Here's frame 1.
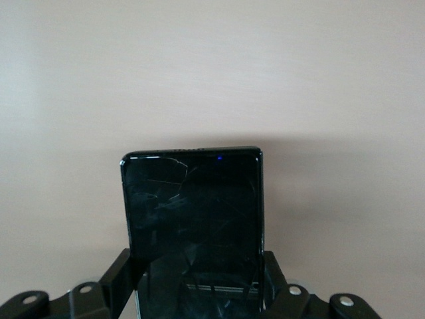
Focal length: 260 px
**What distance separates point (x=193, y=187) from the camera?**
11.9 cm

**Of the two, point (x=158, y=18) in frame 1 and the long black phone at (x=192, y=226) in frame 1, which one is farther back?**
Point (x=158, y=18) in frame 1

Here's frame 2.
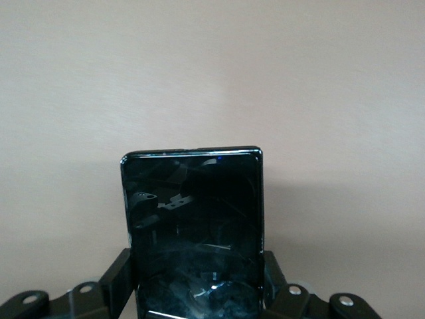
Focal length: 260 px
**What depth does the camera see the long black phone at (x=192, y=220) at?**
12.6 cm

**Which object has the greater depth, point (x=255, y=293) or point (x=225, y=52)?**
Point (x=225, y=52)

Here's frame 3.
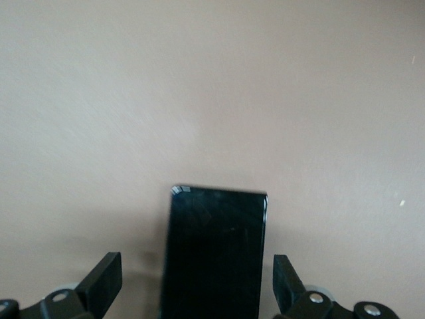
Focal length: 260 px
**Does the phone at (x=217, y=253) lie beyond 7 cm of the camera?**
Yes

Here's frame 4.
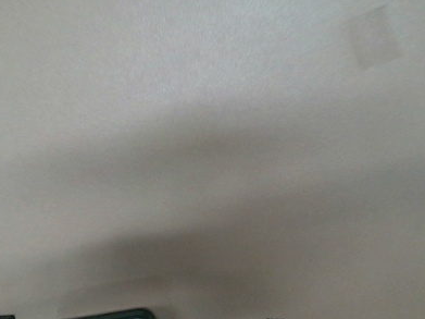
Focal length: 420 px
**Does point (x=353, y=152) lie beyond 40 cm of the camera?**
No

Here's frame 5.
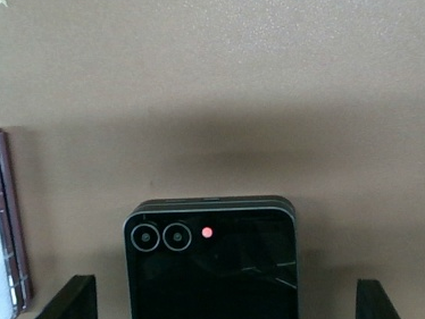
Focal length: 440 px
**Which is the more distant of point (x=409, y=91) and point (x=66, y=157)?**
Point (x=66, y=157)

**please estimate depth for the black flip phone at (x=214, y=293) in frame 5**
18.6 cm

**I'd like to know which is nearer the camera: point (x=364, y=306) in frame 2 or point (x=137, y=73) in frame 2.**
Point (x=364, y=306) in frame 2

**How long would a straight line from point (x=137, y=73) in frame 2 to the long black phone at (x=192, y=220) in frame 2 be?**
13.4 cm

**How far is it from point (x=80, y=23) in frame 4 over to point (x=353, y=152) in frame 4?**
17.4 cm

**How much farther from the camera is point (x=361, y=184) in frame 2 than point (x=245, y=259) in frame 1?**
9.7 cm

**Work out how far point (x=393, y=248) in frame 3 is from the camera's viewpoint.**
21.8 cm

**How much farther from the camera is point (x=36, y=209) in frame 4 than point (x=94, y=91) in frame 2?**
5.4 cm

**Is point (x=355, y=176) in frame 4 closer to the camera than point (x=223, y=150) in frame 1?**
No

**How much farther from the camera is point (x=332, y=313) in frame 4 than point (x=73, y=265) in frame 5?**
5.8 cm

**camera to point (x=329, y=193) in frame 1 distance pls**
20.2 cm

